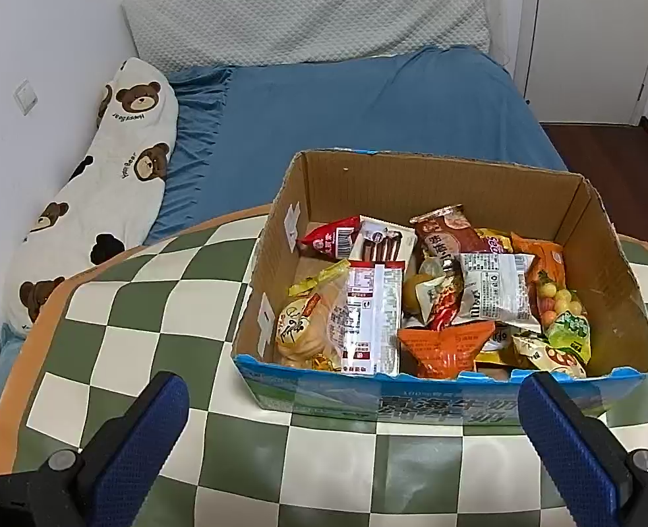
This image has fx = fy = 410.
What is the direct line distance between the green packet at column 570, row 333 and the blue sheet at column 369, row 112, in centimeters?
103.5

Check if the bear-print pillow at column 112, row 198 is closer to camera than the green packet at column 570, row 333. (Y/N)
N.

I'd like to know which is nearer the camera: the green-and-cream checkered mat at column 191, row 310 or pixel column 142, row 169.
green-and-cream checkered mat at column 191, row 310

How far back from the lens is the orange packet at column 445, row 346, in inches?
12.7

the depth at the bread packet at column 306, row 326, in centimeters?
33.7

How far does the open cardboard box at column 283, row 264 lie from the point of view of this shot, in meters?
0.403

